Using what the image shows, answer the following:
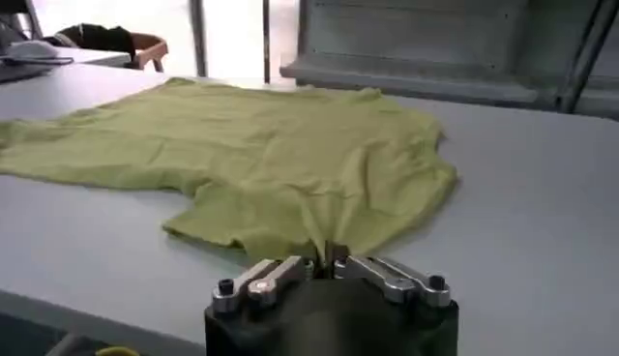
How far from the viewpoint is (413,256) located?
0.23 metres

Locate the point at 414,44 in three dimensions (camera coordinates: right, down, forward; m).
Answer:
(0.445, -0.615, 1.400)

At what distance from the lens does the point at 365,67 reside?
49.71 inches

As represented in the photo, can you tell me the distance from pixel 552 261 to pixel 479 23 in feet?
4.55

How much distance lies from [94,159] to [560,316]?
0.43 metres

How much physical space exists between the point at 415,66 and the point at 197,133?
3.743 feet

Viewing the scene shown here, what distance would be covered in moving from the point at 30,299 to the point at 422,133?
1.422 ft

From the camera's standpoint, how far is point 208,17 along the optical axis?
180.4 cm

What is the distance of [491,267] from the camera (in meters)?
0.23

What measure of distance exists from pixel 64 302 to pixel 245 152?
0.23 m

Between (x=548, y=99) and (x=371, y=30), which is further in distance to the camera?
(x=371, y=30)

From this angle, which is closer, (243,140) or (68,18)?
(243,140)

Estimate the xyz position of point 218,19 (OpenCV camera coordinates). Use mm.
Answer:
(-536, -925, 1792)

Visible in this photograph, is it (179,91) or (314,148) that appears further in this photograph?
(179,91)

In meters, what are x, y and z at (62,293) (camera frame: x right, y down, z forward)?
(-0.153, 0.066, 0.193)

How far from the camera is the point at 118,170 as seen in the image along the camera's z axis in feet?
1.01

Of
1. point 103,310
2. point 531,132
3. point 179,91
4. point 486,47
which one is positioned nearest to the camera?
point 103,310

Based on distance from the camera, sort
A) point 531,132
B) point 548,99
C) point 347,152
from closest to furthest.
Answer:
point 347,152 < point 531,132 < point 548,99

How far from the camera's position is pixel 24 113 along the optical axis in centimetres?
46.4

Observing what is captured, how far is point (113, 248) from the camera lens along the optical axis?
9.03 inches

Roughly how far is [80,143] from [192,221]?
0.23m

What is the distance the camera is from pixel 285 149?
390 mm

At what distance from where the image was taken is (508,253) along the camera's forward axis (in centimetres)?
24.2
